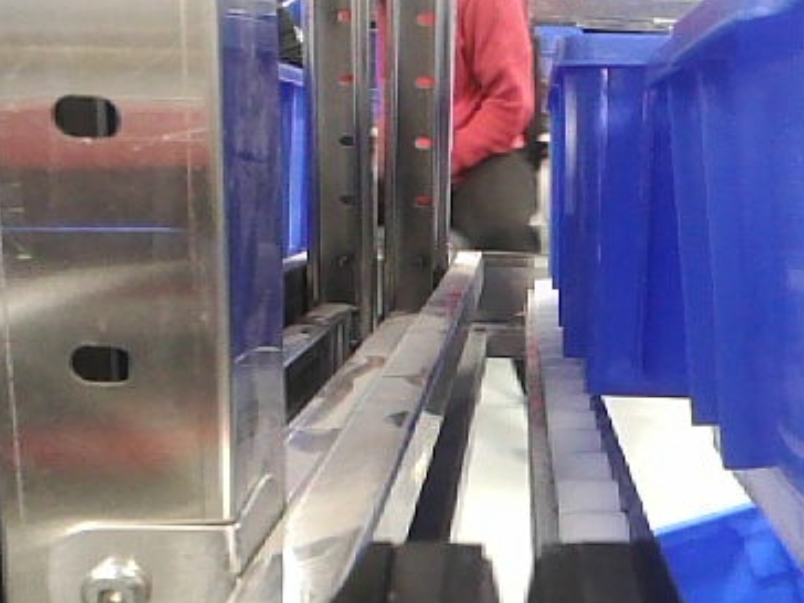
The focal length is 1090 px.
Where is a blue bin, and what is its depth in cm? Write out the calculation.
Position in the image: (615, 199)
Edges: (599, 33), (623, 394)
Size in the image = √((623 − 599)² + (394 − 33)²) = 362 px
Actual size ≈ 18.1 cm
Depth = focal length × actual size ÷ size in the image = 1090 × 18.1 ÷ 362 = 54.5 cm
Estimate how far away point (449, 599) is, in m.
0.095
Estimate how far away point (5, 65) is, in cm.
20.6
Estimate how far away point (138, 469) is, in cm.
23.0
